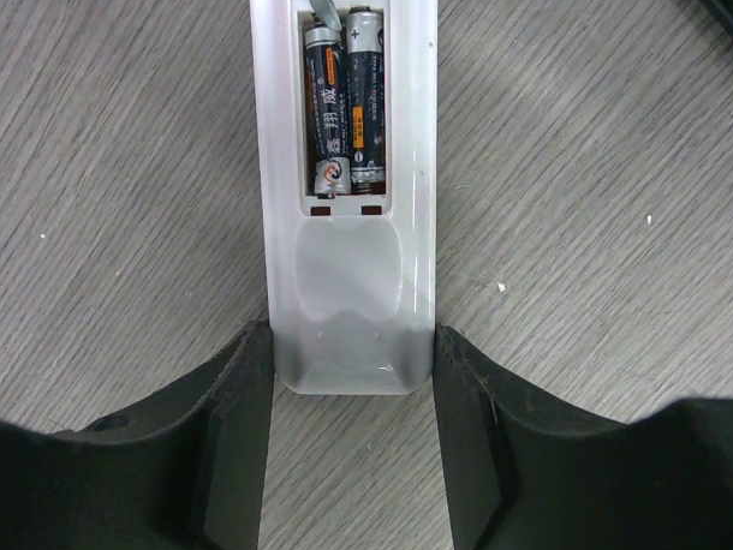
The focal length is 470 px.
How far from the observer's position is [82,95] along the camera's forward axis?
0.456ft

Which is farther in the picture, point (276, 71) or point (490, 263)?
point (490, 263)

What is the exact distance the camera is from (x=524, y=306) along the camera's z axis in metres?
0.151

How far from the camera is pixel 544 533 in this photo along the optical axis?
0.209 ft

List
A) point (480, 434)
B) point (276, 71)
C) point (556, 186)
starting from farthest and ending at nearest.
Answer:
point (556, 186) → point (276, 71) → point (480, 434)

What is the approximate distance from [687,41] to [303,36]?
0.362ft

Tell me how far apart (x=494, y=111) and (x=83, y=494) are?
0.134 m

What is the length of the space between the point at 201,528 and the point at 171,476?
18 millimetres

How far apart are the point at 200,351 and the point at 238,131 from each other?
0.234ft

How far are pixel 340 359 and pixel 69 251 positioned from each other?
93mm

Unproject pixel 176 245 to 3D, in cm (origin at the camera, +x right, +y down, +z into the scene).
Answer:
(-6.0, -0.9, 14.8)

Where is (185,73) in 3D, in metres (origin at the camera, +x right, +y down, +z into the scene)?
(-0.053, -0.059, 0.138)

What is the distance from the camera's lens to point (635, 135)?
141 millimetres

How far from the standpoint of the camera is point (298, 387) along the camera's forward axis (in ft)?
0.457

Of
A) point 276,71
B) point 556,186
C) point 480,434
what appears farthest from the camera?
point 556,186

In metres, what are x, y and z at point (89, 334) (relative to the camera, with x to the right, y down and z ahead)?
(-0.091, 0.020, 0.153)

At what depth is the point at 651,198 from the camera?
0.144m

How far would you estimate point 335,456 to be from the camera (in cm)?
16.1

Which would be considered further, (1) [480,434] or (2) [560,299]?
(2) [560,299]

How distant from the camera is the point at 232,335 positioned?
0.153 metres

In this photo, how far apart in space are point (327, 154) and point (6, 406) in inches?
5.49

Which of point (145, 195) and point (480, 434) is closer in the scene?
point (480, 434)

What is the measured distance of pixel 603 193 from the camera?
0.144 m
